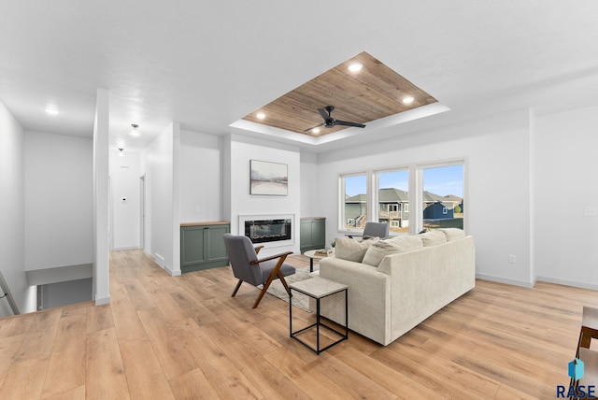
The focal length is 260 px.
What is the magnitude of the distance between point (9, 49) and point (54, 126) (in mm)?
3238

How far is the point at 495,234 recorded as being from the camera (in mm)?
4254

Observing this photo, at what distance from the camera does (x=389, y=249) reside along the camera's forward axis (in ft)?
8.11

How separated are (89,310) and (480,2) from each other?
4873mm

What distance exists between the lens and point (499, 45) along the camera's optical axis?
2.41 metres

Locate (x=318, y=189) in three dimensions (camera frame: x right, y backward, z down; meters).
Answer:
(0.55, -7.47, -0.31)

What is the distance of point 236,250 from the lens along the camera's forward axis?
10.9 ft

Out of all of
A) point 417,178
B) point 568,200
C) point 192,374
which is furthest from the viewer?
point 417,178

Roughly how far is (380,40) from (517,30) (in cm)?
111

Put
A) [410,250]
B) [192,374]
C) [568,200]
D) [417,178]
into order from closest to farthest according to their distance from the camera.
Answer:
[192,374] → [410,250] → [568,200] → [417,178]

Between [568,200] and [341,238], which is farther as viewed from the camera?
[568,200]

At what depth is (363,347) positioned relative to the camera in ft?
7.60

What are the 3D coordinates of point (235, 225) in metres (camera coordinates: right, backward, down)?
(-1.30, -5.41, 0.53)

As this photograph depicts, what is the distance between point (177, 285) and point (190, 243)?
978 millimetres

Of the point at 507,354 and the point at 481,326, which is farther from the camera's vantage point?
the point at 481,326

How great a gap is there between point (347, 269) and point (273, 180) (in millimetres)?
3742

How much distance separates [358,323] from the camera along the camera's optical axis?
2.46 metres

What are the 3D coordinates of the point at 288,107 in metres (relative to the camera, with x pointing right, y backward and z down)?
(-0.18, -4.40, -1.55)

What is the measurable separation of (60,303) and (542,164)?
10.3 m

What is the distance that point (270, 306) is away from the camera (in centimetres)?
325

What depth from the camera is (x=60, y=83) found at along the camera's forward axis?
316 cm

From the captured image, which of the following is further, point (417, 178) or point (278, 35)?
point (417, 178)

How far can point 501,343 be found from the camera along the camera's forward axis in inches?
93.3
